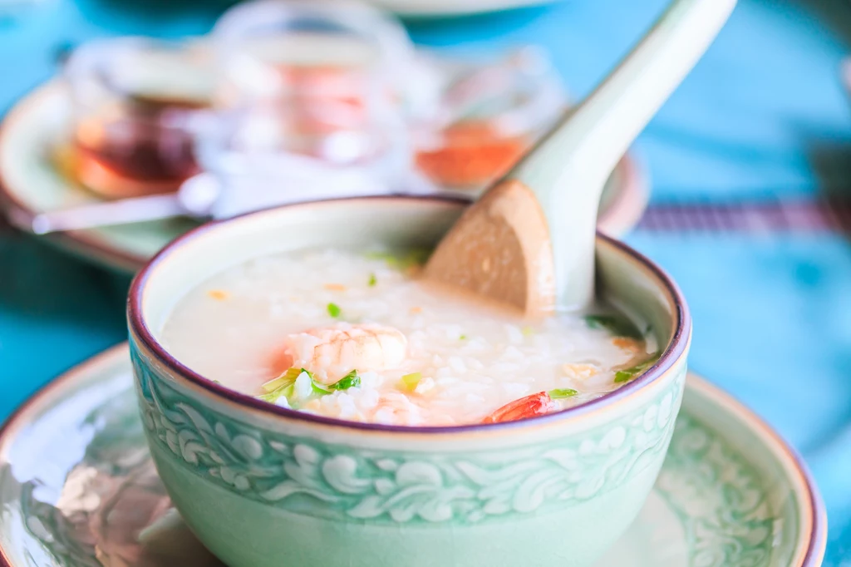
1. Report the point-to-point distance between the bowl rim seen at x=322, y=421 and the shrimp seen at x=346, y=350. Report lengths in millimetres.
41 millimetres
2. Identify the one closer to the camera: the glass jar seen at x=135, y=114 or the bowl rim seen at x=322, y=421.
the bowl rim
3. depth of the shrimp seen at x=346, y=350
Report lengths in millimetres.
356 millimetres
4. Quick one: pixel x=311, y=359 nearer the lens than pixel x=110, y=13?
yes
